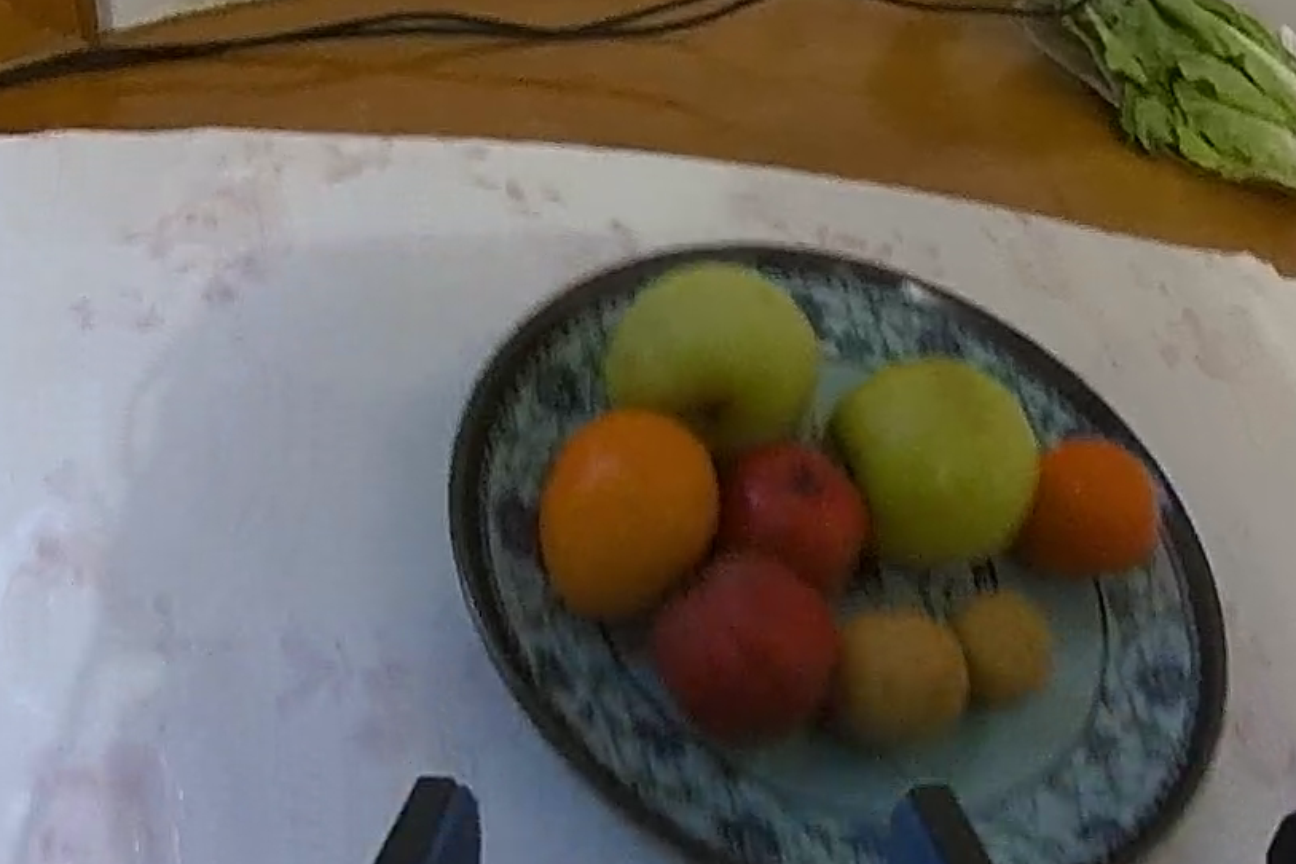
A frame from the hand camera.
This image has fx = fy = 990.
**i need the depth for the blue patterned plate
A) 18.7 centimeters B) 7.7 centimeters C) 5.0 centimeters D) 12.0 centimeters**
A

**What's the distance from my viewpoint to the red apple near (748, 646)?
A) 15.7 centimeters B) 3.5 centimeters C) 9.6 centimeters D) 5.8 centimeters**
A

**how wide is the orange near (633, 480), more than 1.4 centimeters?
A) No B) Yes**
B

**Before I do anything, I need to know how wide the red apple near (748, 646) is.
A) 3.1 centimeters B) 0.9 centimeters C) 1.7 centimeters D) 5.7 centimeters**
A

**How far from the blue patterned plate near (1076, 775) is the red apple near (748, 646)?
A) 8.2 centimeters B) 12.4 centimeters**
A

